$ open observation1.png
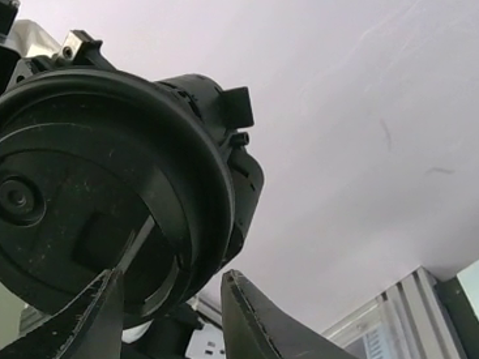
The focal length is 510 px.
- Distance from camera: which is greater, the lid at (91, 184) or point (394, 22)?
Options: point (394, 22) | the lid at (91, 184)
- point (394, 22)
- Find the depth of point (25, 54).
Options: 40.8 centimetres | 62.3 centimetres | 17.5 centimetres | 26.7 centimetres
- 26.7 centimetres
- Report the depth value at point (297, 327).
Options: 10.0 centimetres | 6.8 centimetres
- 10.0 centimetres
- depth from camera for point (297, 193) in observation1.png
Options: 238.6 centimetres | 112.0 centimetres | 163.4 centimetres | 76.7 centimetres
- 76.7 centimetres
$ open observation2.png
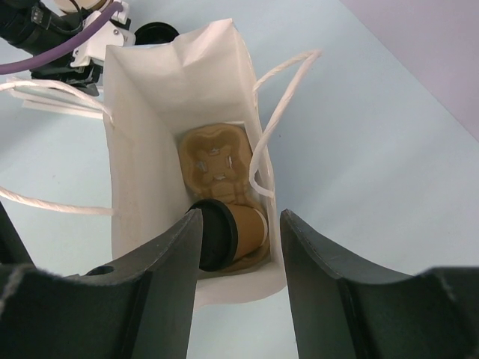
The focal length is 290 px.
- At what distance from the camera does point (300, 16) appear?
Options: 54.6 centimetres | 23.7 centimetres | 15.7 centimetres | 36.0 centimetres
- 54.6 centimetres
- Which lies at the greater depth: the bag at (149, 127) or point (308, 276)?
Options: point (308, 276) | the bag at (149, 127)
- the bag at (149, 127)
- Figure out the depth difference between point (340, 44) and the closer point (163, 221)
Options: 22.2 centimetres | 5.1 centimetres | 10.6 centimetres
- 22.2 centimetres
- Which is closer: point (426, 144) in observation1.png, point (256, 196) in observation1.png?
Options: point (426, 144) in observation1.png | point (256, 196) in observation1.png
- point (256, 196) in observation1.png
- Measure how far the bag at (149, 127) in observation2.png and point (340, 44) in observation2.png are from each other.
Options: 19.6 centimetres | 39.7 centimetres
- 39.7 centimetres
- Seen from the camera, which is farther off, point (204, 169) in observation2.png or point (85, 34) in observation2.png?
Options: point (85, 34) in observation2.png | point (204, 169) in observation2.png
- point (204, 169) in observation2.png
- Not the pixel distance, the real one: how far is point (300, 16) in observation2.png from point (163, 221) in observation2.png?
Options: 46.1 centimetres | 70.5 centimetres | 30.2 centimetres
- 46.1 centimetres
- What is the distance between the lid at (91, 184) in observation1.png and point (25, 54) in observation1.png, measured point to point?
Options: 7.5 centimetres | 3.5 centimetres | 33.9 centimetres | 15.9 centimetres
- 15.9 centimetres
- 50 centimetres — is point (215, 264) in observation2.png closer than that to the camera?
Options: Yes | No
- Yes
